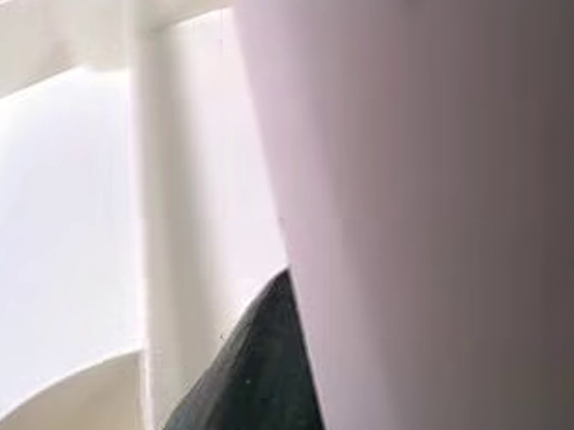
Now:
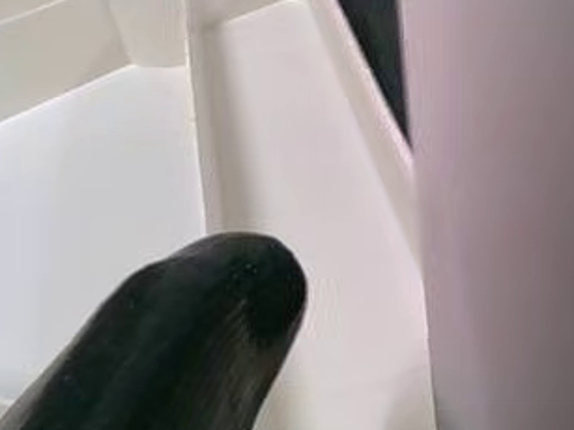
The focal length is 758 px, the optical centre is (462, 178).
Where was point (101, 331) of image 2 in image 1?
on the gripper
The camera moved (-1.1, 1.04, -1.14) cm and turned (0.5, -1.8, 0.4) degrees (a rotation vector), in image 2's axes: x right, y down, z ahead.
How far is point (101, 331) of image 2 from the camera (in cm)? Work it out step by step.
In image 1: it moves with the camera, so can't triangulate
Estimated depth ≈ 6.9 cm
